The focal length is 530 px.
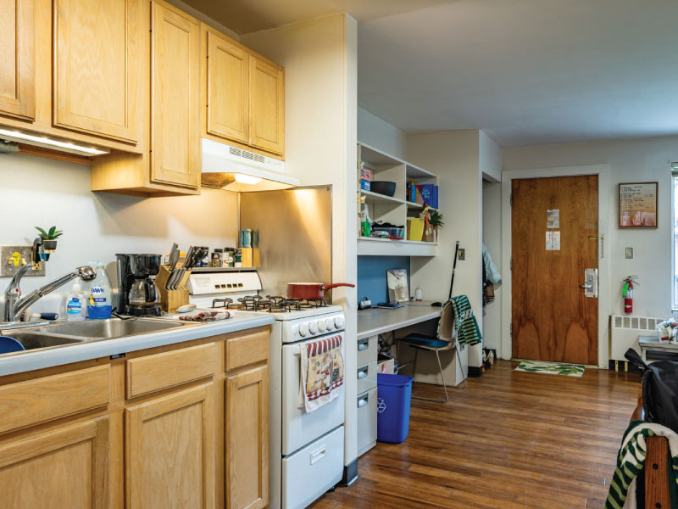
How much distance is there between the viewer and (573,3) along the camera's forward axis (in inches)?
110

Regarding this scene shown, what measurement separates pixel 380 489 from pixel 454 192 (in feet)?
11.3

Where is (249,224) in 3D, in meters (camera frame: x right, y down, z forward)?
(-0.53, -0.18, 3.18)

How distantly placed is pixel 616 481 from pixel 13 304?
2067mm

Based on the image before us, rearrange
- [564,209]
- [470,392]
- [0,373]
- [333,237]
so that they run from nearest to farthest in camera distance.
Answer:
[0,373], [333,237], [470,392], [564,209]

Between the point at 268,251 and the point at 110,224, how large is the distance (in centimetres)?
95

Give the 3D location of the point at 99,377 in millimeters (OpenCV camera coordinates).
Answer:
(-739, 378, 1644)

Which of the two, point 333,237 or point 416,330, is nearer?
point 333,237

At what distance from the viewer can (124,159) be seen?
7.42 feet

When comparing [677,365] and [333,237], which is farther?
[333,237]

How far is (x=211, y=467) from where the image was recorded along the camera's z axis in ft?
6.83

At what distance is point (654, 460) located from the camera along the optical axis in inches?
52.9

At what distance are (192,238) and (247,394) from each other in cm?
101

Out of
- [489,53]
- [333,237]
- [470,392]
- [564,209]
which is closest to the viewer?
[333,237]

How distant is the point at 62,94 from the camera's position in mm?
1888

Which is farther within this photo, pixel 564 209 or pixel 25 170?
pixel 564 209

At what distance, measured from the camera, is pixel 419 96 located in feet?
14.3

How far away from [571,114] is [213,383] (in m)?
4.20

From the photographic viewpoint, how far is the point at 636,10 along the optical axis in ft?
9.39

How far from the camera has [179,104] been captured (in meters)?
2.38

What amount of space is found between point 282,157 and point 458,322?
2.32 meters

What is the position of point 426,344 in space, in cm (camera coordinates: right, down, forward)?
(76, 78, 460)

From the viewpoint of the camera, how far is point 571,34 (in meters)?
3.18
